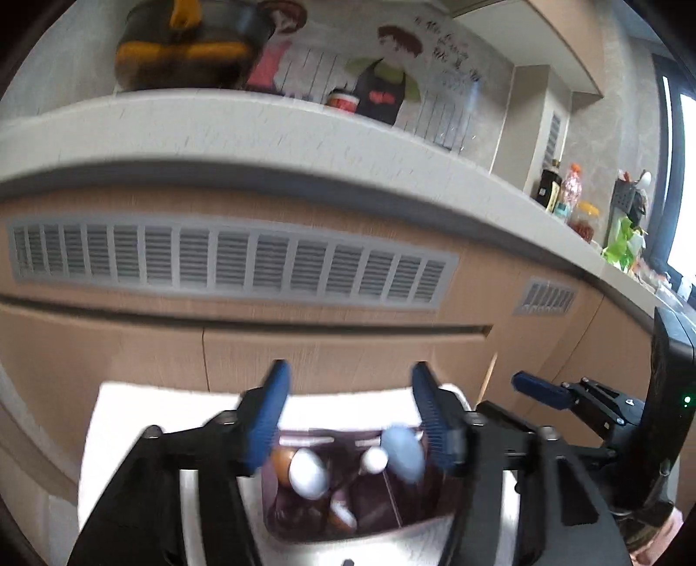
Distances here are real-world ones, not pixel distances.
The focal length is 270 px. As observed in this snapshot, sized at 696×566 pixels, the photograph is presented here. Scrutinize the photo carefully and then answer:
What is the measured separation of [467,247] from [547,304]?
0.325 m

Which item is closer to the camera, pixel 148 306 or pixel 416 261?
pixel 148 306

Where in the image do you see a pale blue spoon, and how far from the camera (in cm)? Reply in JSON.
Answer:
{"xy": [402, 453], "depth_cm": 18.8}

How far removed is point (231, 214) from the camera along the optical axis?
0.211m

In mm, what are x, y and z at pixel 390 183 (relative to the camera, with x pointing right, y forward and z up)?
(36, 217, 97)

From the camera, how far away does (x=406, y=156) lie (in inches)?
8.17

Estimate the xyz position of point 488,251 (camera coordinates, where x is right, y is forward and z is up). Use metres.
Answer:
(0.190, 0.326, 0.059)

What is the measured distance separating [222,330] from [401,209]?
235 mm

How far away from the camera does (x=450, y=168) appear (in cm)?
22.4

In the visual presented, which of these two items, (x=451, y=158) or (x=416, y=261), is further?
(x=416, y=261)

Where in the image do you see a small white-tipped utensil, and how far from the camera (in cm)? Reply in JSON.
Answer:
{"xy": [374, 459], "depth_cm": 17.9}

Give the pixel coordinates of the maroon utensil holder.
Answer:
[349,513]

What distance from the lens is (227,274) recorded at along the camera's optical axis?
237 mm

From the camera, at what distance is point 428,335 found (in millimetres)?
385

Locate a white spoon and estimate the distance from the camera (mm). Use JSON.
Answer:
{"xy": [309, 475], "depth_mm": 159}

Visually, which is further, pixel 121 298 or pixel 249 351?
pixel 249 351

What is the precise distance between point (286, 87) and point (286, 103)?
61.8 cm

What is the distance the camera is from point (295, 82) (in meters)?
0.571

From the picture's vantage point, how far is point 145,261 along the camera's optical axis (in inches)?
7.90

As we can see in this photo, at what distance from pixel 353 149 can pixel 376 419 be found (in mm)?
330

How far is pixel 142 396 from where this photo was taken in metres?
0.250
